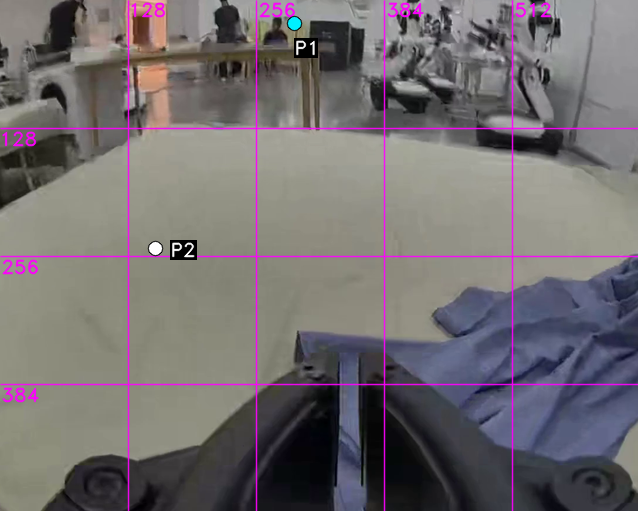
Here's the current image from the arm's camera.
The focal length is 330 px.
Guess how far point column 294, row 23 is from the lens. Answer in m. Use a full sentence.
Point column 294, row 23 has a depth from the camera of 6.02 meters.
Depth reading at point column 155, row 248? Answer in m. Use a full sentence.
Measured from the camera, point column 155, row 248 is 0.48 meters away.
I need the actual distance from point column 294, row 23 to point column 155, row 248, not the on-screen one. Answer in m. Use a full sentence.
The actual distance between point column 294, row 23 and point column 155, row 248 is close to 7.43 meters.
